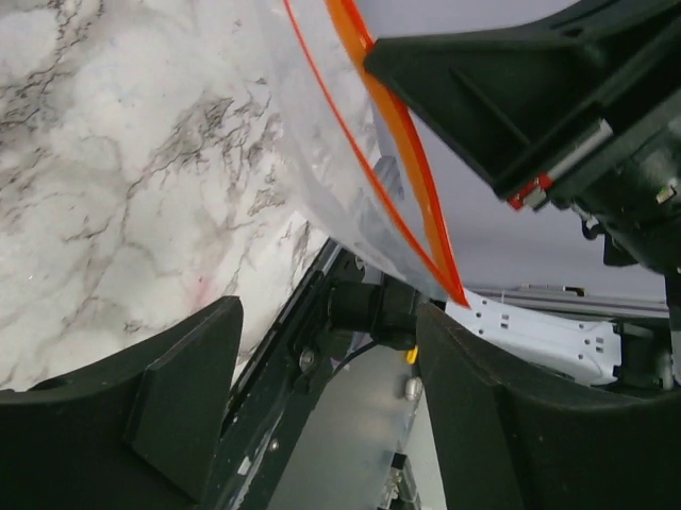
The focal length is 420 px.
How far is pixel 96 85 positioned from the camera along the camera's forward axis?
0.25 meters

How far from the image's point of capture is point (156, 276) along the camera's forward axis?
0.977 feet

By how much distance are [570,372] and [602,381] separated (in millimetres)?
32

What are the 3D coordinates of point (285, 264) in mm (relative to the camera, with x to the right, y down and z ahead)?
(-62, 4, 449)

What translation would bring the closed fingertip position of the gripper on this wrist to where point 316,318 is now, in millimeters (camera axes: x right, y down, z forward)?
(-26, 51, 350)

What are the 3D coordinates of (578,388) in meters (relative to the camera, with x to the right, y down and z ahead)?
(0.042, 0.023, 0.075)

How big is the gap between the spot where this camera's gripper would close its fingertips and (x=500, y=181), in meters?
0.10

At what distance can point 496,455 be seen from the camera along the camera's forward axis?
2.73 inches

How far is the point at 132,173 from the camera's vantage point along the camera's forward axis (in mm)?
275

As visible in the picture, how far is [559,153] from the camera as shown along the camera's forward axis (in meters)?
0.17

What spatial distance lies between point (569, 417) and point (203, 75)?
13.77 inches

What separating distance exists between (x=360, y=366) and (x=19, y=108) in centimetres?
53.4

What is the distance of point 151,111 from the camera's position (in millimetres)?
284

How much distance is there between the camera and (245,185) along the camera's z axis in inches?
14.94

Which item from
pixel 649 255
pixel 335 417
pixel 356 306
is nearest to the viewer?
pixel 649 255

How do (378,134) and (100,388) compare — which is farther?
(378,134)

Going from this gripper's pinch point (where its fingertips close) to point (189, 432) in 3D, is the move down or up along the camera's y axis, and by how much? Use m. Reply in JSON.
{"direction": "down", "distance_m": 0.023}

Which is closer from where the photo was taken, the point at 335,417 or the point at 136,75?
the point at 136,75

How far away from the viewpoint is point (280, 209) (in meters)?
0.43

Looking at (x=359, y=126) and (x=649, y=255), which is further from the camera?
(x=359, y=126)

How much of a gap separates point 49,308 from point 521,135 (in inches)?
10.32

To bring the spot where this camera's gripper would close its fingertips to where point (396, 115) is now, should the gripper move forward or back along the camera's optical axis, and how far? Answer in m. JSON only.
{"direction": "forward", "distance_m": 0.041}

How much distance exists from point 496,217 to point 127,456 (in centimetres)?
72.6

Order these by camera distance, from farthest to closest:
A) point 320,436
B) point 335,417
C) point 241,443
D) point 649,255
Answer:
point 335,417 > point 320,436 > point 241,443 > point 649,255

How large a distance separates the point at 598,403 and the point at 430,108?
150 mm

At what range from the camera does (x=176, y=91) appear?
0.30 m

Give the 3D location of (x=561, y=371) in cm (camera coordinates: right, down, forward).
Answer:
(23.7, 12.1, 44.9)
